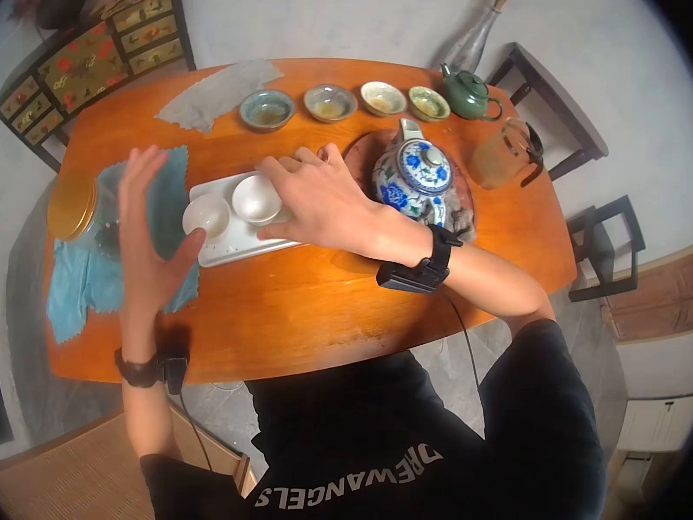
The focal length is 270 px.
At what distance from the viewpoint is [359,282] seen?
1.232 ft

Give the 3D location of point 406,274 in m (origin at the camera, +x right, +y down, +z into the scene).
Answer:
(0.065, 0.016, 0.283)

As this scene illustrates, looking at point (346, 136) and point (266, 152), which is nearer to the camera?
point (266, 152)

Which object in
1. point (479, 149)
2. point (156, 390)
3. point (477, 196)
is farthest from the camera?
point (477, 196)

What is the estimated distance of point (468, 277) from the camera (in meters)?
0.266

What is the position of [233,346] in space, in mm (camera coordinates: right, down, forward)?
(-147, 116, 315)

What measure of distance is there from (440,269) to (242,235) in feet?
0.848

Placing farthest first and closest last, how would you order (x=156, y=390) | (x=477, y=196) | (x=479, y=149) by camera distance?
1. (x=477, y=196)
2. (x=479, y=149)
3. (x=156, y=390)

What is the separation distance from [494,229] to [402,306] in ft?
0.885

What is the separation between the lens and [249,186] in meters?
0.315

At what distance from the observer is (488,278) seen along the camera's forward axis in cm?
26.3

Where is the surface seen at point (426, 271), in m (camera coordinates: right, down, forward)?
(0.080, 0.011, 0.257)

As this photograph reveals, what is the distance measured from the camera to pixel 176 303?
0.298m

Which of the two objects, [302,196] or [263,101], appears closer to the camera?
[302,196]

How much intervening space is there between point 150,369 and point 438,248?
0.348 m

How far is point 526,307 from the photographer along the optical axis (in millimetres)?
256

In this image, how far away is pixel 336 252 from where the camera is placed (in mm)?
376

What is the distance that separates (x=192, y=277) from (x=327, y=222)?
20.8cm

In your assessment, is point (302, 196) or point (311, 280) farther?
point (311, 280)

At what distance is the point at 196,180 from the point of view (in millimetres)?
349

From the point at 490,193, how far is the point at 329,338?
1.427ft

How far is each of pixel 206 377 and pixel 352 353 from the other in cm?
20.4

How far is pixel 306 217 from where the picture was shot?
0.257 m
